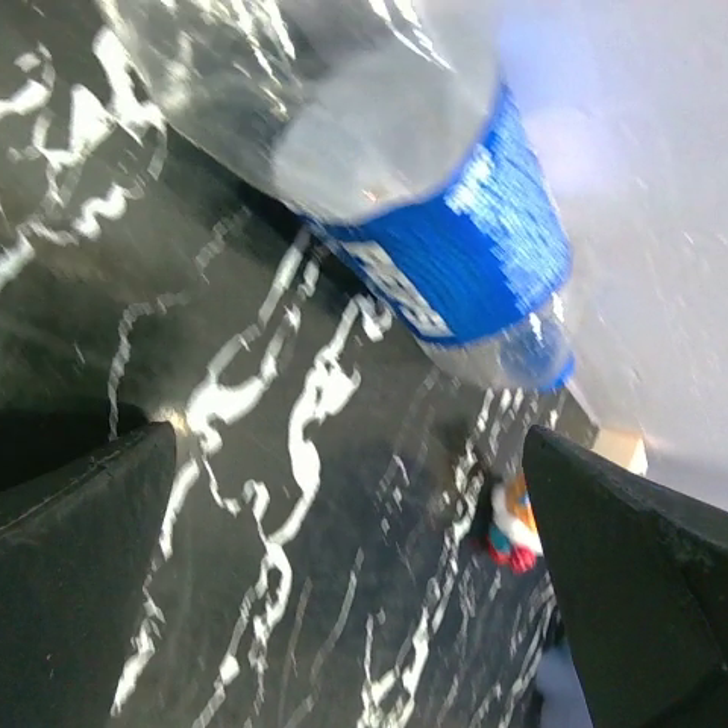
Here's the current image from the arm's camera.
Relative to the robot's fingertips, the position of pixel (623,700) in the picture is lower.
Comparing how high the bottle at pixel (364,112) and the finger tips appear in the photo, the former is higher.
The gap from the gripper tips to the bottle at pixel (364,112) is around 7.6cm.
